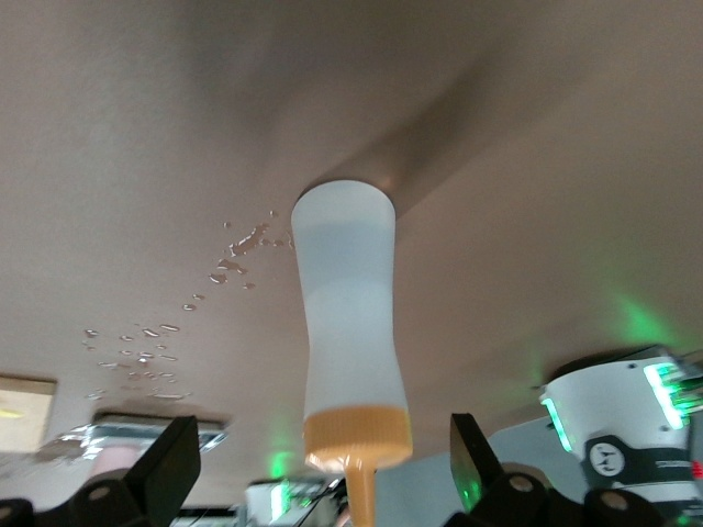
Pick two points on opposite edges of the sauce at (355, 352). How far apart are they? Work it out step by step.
Actual size ≈ 4.6 cm
Edge pixels: (309, 355), (394, 350)
Apparent size = √((394 - 309)² + (355 - 350)²) = 85 px
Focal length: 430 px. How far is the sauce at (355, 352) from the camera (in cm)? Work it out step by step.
Distance = focal length × actual size / apparent size = 430 × 4.6 / 85 = 23.3 cm
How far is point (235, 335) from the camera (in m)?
0.442
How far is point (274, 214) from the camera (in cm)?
29.3
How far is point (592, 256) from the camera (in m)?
0.360
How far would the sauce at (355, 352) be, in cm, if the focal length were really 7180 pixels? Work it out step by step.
Distance = focal length × actual size / apparent size = 7180 × 4.6 / 85 = 388.6 cm
